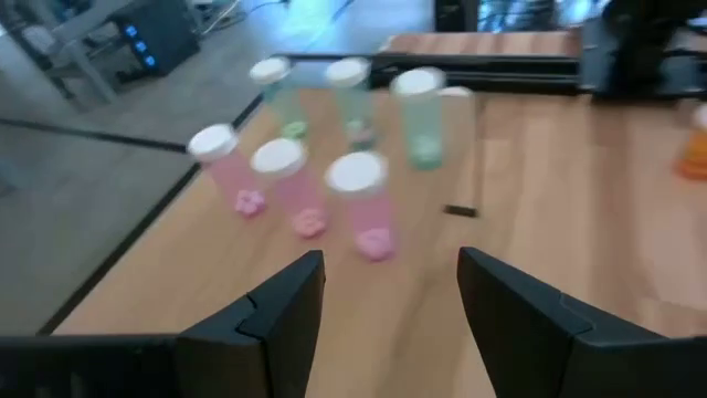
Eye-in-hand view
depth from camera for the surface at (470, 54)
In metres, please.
0.58 meters
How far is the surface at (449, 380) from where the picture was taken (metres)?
0.29 meters
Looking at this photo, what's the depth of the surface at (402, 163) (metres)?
0.25 meters
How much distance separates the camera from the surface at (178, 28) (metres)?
2.89 meters
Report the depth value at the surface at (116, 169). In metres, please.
2.09 meters
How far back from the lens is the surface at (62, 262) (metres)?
1.66 meters
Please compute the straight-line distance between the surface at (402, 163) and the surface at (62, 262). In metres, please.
2.01 meters
